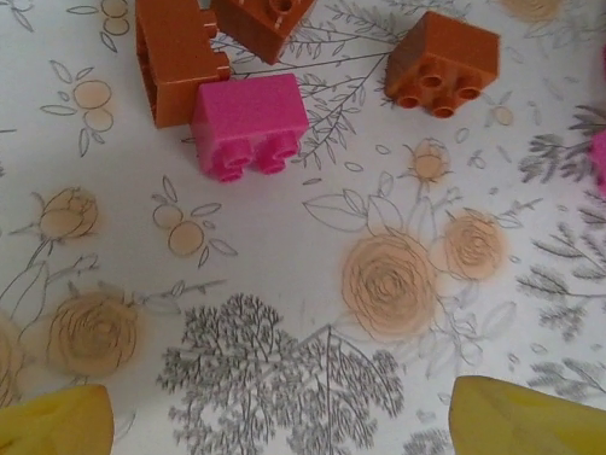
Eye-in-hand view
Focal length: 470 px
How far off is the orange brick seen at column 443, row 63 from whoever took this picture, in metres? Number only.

0.171

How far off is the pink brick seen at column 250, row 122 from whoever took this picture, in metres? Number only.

0.144

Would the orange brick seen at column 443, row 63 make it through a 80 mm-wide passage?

yes

